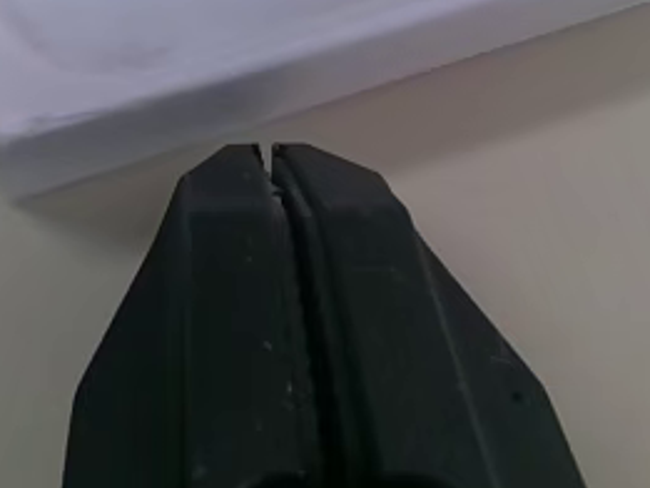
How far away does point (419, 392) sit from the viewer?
0.065 m

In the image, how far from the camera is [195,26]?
0.098 metres

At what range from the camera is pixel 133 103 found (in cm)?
9.2

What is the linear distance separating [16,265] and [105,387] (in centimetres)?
4.2

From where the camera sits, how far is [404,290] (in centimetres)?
7.1

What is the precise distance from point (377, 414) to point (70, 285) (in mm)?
49

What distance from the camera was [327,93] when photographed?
0.103 m

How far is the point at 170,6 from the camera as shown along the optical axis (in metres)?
0.099

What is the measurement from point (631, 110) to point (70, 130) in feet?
0.213

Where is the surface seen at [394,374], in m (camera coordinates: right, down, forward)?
(0.004, 0.008, 0.066)

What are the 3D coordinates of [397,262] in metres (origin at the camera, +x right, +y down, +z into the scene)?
(0.005, 0.001, 0.074)

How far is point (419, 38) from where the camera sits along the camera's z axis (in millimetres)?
100

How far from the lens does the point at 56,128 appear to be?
0.091 m

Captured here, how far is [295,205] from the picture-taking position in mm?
79

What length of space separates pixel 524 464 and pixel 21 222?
0.059 metres

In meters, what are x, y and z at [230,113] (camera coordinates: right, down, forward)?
(-0.010, -0.013, 0.098)
